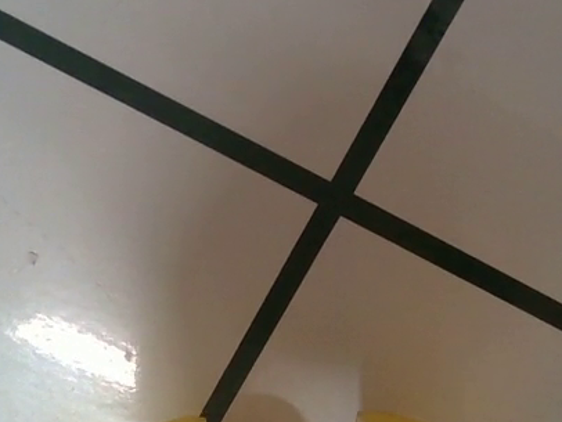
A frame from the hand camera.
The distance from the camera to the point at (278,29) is 3.1 in.
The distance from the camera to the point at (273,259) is 3.5 in.
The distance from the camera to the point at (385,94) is 3.2 in.
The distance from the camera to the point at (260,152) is 3.3 in.
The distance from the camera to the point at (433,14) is 3.1 in.
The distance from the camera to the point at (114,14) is 3.1 in.
